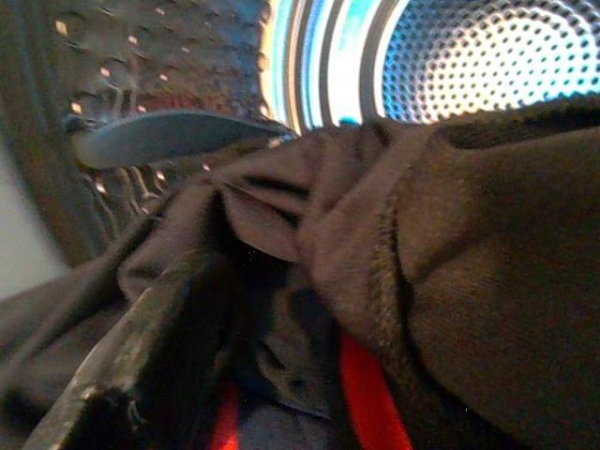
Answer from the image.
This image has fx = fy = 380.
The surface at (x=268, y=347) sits 111 mm from the camera.
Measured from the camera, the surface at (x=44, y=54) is 229 mm away.
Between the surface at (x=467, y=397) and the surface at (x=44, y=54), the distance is 281 mm.
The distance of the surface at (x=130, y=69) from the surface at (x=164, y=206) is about 266 mm.
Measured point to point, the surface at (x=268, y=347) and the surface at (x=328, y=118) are 497 mm apart.
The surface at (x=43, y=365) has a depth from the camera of 95 mm.
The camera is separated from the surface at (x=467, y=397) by 64 mm.
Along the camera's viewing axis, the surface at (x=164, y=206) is 113 mm out.
